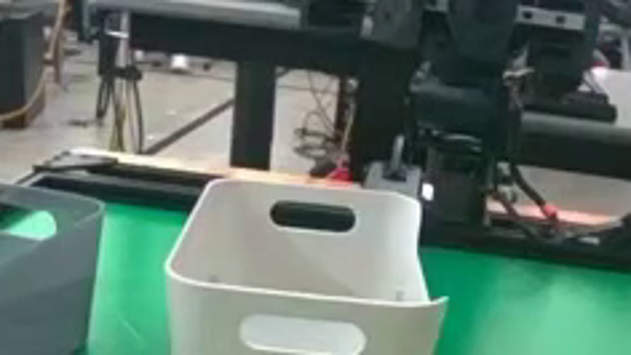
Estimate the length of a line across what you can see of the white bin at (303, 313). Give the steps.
Physical size ≈ 12.7 cm
Edge pixels: (169, 300), (438, 320)
Size in pixels = sqrt((438 - 169)^2 + (320 - 300)^2) = 270 px
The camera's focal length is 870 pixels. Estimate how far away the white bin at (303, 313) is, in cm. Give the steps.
Depth = focal length * physical size / size in pixels = 870 * 12.7 / 270 = 40.9 cm
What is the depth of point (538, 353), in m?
0.554
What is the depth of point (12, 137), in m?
4.118
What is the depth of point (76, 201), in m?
0.504
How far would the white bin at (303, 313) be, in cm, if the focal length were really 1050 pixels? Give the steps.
Depth = focal length * physical size / size in pixels = 1050 * 12.7 / 270 = 49.4 cm
